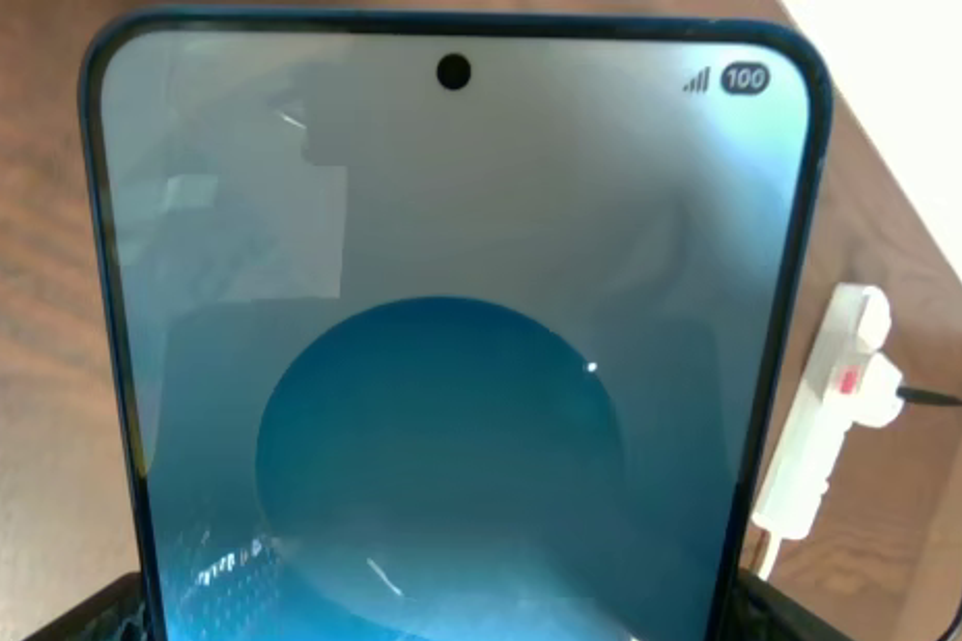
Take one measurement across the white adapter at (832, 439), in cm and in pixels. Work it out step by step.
True size: about 20.5 cm
Endpoints: (796, 537), (887, 296)
Size in pixels = sqrt((887 - 796)^2 + (537 - 296)^2) = 258 px
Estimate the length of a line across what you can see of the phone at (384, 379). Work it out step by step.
True size: about 7.6 cm
Endpoints: (117, 376), (772, 385)
Size in pixels = sqrt((772 - 117)^2 + (385 - 376)^2) = 655 px
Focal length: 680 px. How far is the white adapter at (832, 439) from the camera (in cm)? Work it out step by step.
Distance = focal length * true size / size in pixels = 680 * 20.5 / 258 = 54.0 cm
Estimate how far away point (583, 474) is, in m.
0.08
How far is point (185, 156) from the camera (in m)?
0.07
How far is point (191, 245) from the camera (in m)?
0.07
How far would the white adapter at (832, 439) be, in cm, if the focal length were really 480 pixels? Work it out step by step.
Distance = focal length * true size / size in pixels = 480 * 20.5 / 258 = 38.1 cm
